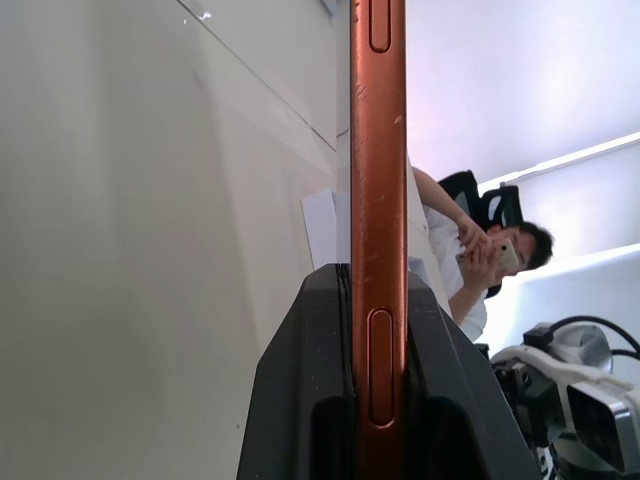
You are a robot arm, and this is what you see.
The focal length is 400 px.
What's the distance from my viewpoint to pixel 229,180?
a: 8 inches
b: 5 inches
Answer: a
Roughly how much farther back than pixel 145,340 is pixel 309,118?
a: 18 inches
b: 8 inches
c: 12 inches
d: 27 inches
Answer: b
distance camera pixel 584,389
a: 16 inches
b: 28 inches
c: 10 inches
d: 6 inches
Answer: c
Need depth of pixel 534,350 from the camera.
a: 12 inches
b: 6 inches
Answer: a
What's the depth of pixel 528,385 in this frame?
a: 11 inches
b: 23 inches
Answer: a
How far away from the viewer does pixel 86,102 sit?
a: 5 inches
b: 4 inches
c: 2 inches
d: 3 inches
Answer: a
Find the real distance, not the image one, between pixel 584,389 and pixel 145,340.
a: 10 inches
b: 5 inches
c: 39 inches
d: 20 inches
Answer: a
